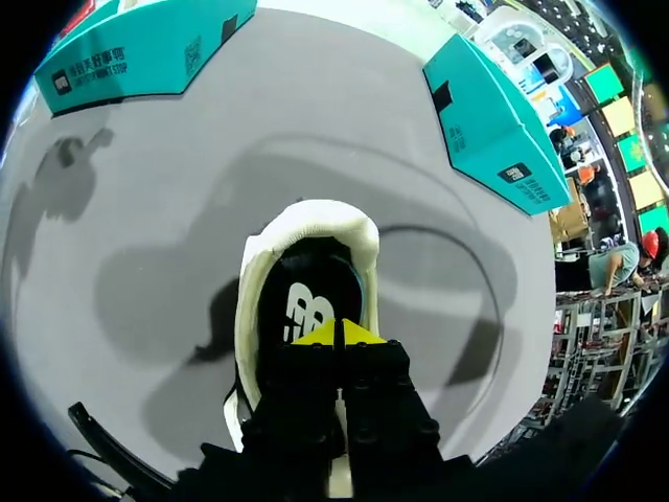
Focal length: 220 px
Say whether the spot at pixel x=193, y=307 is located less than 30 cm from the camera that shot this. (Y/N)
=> Y
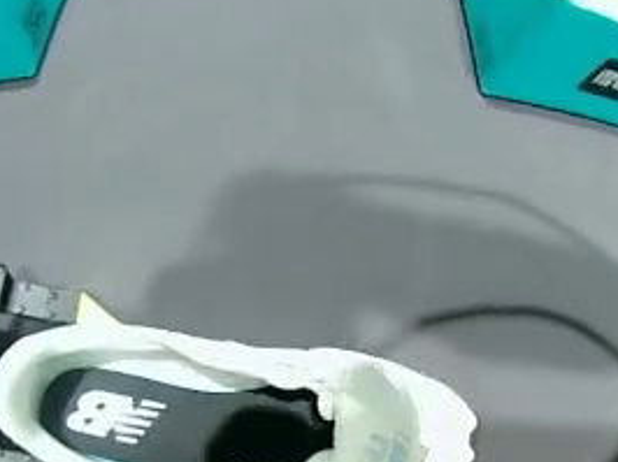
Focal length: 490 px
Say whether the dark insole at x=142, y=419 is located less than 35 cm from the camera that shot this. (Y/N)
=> Y
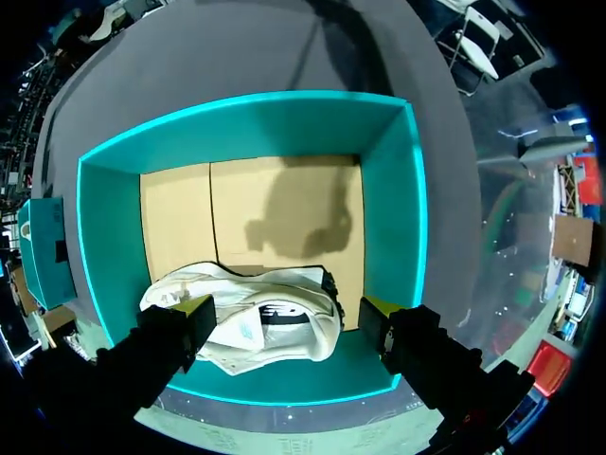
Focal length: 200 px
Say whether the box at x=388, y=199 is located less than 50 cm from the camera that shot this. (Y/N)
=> Y
